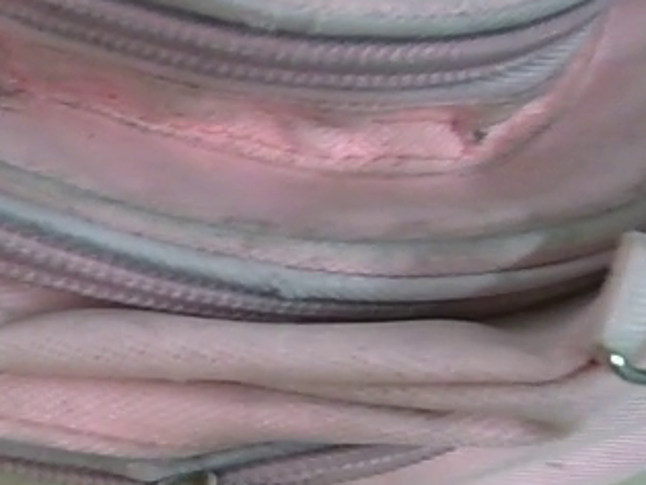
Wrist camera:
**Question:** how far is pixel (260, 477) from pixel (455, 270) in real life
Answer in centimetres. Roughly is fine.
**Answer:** around 3cm

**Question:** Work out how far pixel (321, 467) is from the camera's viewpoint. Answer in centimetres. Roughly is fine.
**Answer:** around 10cm

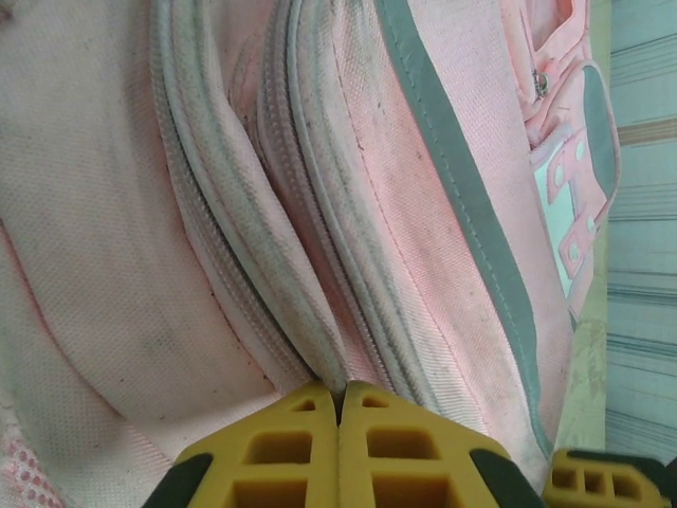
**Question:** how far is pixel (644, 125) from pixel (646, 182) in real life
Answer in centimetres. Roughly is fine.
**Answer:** around 8cm

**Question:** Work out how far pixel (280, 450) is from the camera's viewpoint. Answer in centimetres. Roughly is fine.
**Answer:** around 7cm

